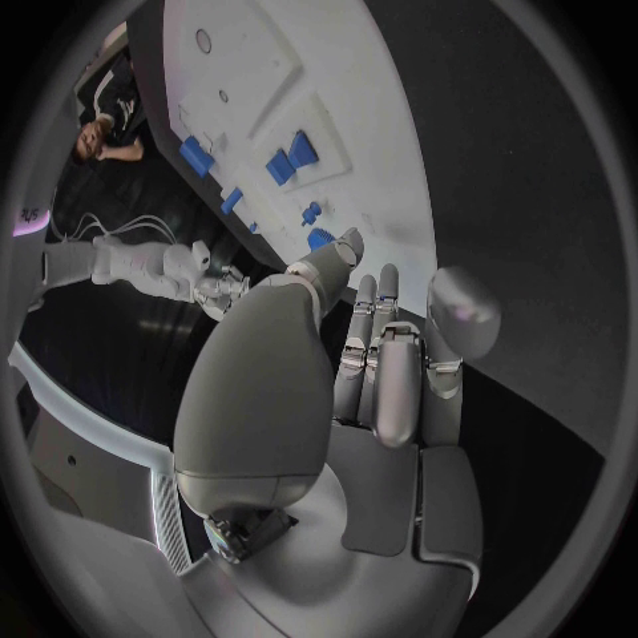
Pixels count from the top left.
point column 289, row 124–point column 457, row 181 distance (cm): 12.3
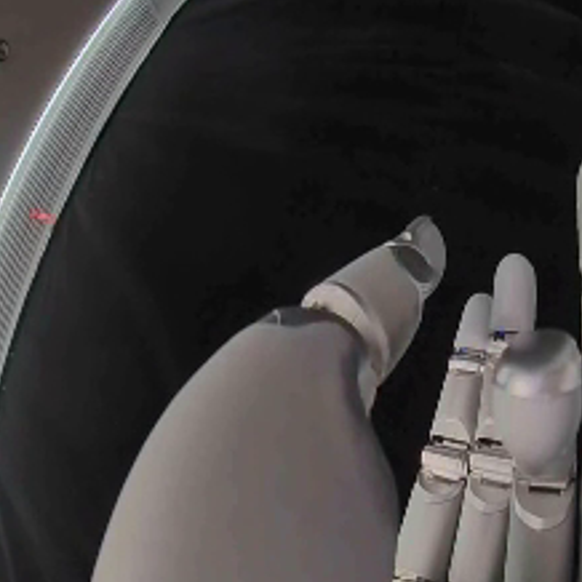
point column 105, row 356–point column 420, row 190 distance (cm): 74.7
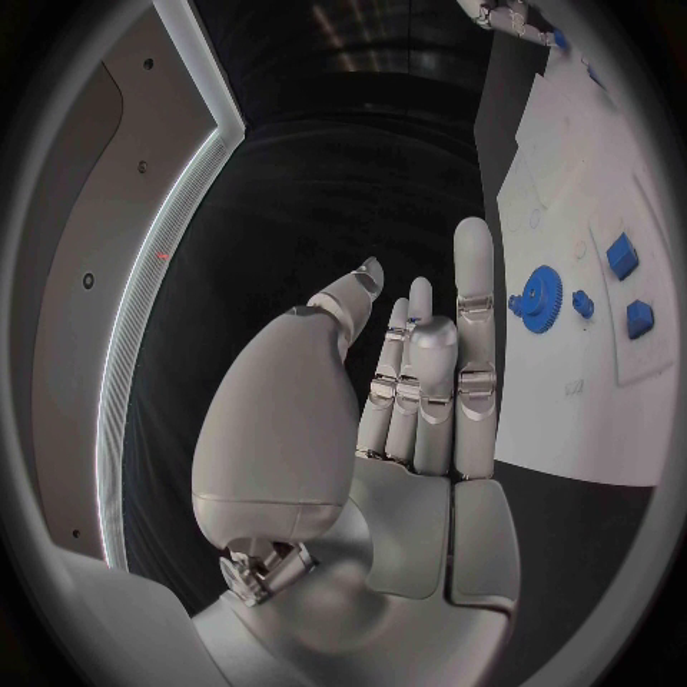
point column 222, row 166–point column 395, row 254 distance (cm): 152.0
